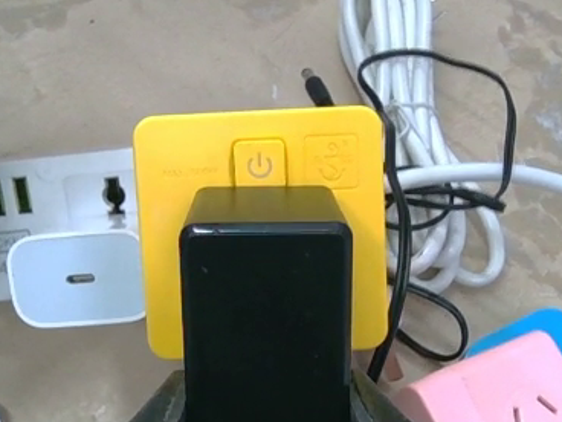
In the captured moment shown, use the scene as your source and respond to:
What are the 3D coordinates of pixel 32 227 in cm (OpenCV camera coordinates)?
(-8.6, 0.6, 22.9)

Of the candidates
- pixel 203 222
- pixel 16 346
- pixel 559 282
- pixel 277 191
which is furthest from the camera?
pixel 559 282

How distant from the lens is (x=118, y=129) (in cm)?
32.3

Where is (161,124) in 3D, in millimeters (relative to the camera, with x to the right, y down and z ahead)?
(-25, -18, 143)

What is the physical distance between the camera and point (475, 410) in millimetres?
183

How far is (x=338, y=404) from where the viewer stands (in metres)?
0.116

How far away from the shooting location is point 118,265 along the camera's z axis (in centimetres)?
19.2

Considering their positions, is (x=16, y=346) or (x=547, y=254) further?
(x=547, y=254)

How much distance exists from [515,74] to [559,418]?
20.9cm

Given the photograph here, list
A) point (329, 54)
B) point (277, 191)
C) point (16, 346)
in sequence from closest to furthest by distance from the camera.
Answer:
point (277, 191) < point (16, 346) < point (329, 54)

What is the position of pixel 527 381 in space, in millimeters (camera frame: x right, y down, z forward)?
(74, 51, 195)

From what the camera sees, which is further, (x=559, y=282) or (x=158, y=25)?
(x=158, y=25)

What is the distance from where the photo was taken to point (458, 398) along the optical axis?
0.183 meters

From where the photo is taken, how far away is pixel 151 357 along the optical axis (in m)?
0.263

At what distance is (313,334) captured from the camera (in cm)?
11.5

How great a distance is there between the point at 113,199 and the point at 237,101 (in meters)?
0.121

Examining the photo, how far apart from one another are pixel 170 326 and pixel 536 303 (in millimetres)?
189

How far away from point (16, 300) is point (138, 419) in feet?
0.319

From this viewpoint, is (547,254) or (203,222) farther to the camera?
(547,254)

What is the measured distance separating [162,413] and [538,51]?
316 mm

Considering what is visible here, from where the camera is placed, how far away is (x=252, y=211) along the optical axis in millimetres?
121

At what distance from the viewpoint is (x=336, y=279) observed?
0.373 feet

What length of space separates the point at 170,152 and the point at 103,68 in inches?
8.64
